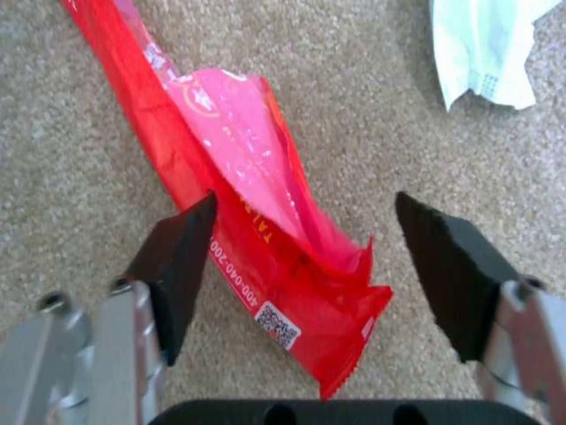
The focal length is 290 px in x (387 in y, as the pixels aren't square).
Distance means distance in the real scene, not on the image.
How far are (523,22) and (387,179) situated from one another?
0.333 ft

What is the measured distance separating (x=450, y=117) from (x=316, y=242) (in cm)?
10.6

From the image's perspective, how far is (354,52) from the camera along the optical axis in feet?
0.58

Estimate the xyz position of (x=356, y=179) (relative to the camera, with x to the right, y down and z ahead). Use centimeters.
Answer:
(4.3, -1.4, 16.6)

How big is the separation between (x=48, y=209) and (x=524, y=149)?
0.914 feet

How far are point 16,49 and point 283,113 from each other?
0.15 m

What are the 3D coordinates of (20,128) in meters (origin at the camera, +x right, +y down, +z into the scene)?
(-0.146, -0.034, 0.157)

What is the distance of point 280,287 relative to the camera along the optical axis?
0.14 metres

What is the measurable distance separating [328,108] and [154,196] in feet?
0.35

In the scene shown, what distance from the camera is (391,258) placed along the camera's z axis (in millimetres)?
161

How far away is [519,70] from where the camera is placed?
17.1 cm

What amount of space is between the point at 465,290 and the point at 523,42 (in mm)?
145

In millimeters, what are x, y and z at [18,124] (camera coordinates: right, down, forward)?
(-147, -36, 157)

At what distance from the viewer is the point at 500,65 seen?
0.17 m

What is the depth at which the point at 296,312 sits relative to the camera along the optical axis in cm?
14.3

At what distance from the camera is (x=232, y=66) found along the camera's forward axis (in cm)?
16.9

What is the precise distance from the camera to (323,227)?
14.7cm

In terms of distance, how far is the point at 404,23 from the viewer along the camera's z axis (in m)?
0.18
